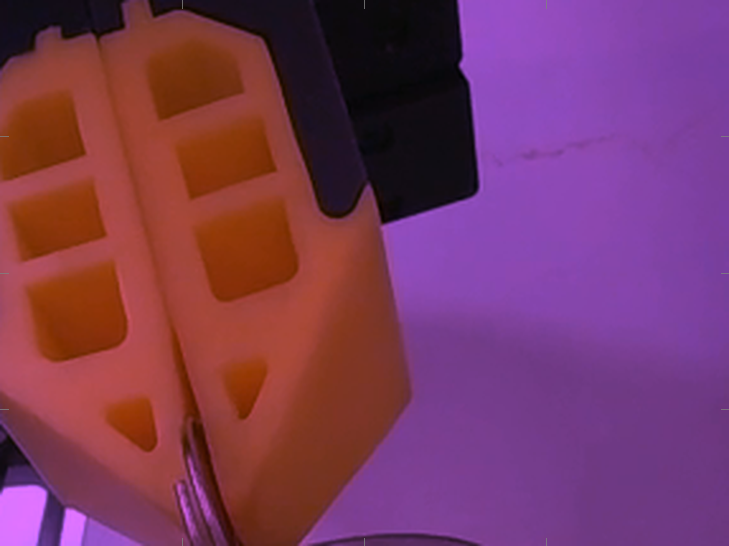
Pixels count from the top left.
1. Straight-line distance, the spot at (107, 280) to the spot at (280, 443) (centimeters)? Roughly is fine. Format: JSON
{"result_cm": 3}
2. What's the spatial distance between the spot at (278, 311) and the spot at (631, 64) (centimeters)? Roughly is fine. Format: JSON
{"result_cm": 46}
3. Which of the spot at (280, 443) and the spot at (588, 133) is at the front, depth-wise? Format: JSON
{"result": "spot at (280, 443)"}
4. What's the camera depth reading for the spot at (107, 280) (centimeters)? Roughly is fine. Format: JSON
{"result_cm": 11}
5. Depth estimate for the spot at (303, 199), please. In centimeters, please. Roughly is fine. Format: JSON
{"result_cm": 11}
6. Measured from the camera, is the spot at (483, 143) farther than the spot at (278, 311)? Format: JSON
{"result": true}
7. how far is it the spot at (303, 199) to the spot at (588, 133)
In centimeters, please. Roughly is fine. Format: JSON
{"result_cm": 41}
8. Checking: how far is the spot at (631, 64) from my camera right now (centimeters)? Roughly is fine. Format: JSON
{"result_cm": 53}
